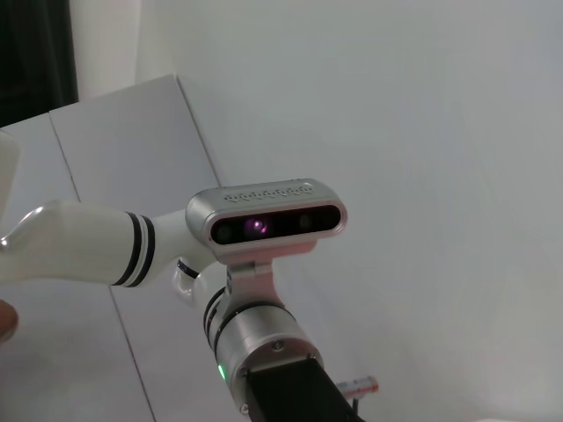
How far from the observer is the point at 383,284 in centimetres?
93.5

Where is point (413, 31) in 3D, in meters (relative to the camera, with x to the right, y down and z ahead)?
(0.165, -0.238, 0.706)

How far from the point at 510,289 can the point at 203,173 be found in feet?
3.03

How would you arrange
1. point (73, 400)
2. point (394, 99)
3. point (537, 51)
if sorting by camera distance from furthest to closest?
point (73, 400) > point (394, 99) > point (537, 51)

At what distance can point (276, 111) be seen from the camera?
1089 millimetres

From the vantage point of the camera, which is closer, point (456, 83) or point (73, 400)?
point (456, 83)

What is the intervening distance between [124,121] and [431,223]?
96.1 centimetres

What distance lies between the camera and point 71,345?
1206 millimetres

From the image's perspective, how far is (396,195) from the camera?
83.4 centimetres

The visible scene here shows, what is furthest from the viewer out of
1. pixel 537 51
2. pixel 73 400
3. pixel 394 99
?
pixel 73 400

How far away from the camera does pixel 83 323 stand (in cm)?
122.8

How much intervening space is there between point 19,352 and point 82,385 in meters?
0.16

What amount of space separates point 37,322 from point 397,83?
3.130 ft

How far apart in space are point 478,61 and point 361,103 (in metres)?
0.24

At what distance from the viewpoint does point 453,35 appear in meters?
0.65

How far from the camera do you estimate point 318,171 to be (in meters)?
1.01

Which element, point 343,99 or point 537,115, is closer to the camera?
point 537,115

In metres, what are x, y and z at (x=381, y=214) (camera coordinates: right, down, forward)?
(0.156, 0.004, 0.882)

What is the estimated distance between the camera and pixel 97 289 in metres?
1.26

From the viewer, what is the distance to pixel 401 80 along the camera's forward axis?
752 mm

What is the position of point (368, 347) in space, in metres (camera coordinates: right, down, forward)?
(0.157, 0.264, 1.039)

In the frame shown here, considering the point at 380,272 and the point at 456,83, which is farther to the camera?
the point at 380,272

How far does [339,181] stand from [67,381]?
2.449 ft
